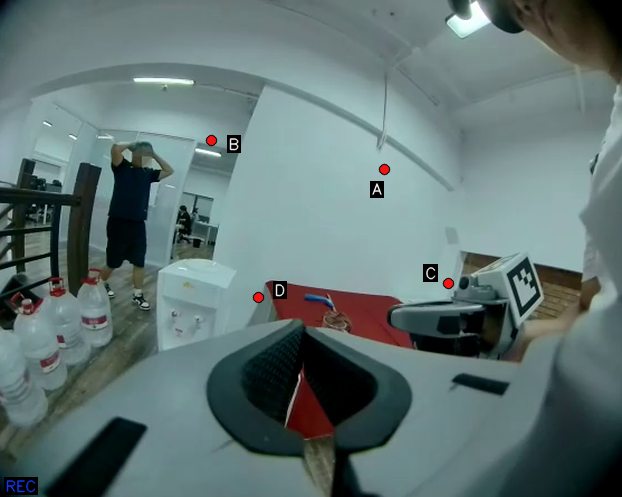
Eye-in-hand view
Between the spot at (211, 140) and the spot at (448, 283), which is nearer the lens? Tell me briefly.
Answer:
The spot at (448, 283).
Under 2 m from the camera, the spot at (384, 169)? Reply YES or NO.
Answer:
YES
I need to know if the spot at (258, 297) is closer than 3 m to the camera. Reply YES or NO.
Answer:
YES
